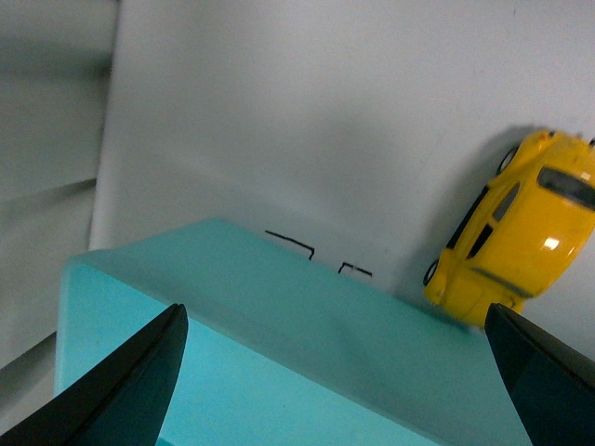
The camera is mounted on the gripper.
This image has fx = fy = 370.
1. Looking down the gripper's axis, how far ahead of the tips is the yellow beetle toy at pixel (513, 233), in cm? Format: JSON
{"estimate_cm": 5.0}
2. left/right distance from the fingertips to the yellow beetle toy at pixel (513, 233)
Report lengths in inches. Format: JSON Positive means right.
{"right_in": 3.1}
